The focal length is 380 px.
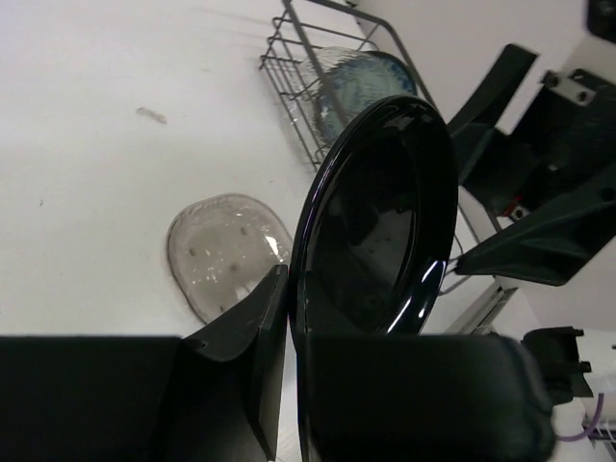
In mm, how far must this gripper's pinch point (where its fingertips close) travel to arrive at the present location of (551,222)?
142

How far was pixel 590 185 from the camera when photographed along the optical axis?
0.194 metres

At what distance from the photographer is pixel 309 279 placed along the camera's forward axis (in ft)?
0.421

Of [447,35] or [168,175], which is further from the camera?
[447,35]

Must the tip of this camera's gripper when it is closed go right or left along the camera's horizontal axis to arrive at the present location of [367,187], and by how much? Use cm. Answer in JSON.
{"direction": "right", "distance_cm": 3.6}

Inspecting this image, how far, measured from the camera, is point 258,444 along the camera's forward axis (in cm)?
7.6

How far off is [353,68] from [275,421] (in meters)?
0.525

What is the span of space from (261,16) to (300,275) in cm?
58.4

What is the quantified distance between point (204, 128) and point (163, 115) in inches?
1.84

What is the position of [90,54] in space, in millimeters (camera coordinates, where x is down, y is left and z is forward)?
(-180, 217, 374)

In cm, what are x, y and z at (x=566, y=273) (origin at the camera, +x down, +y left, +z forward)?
(2.3, -15.3, 22.1)

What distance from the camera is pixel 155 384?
32 millimetres

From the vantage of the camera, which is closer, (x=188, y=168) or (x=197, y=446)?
(x=197, y=446)

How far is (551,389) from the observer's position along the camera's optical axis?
46.3 cm

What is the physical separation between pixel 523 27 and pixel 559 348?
56.0 centimetres

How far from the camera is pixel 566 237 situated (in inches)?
8.29

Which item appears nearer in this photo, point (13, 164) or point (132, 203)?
point (13, 164)

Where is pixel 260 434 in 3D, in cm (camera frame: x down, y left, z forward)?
(3.8, 0.9, 7.1)

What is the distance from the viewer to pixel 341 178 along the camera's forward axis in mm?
168

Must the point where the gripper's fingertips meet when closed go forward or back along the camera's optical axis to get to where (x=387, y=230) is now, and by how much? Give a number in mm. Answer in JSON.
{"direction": "forward", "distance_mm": 63}

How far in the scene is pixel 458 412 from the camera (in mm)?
30

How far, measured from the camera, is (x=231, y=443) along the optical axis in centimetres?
5.9

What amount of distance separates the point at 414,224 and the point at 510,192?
80 mm

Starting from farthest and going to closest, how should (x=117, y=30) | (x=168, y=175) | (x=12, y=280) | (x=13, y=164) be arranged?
(x=117, y=30)
(x=168, y=175)
(x=13, y=164)
(x=12, y=280)

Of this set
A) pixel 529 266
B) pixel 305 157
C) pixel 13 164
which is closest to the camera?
pixel 529 266

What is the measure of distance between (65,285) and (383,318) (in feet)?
0.776

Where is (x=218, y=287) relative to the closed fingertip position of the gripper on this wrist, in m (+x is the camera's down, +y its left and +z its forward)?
(0.034, 0.079, 0.213)
